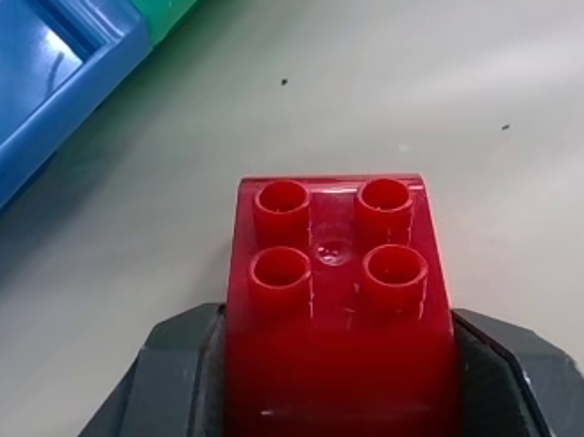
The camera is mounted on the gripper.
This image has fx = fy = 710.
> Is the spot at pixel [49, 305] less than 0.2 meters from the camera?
yes
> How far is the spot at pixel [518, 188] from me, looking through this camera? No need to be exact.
approximately 0.14 meters
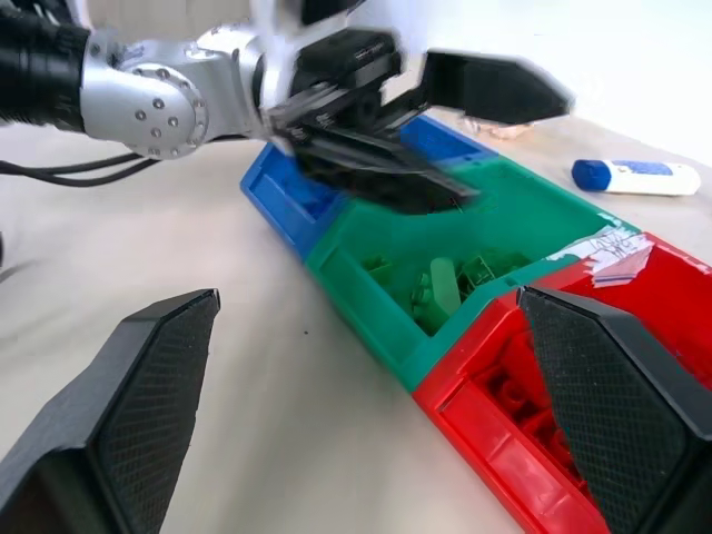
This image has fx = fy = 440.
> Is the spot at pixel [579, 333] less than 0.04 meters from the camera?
no
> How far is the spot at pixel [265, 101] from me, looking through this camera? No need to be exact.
approximately 0.20 meters
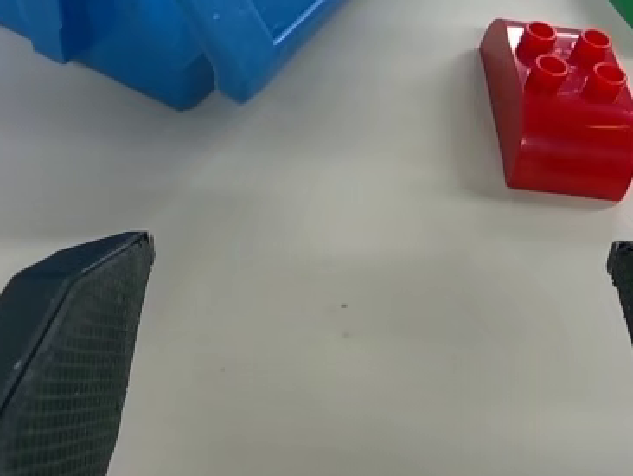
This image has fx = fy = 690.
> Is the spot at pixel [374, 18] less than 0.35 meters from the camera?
yes
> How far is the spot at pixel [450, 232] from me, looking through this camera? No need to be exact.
approximately 0.17 meters
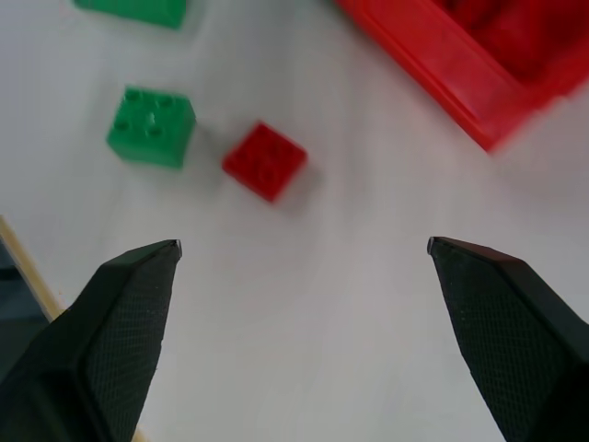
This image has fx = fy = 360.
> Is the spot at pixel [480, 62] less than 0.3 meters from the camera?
yes
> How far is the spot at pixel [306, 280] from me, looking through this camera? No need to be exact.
approximately 0.17 meters
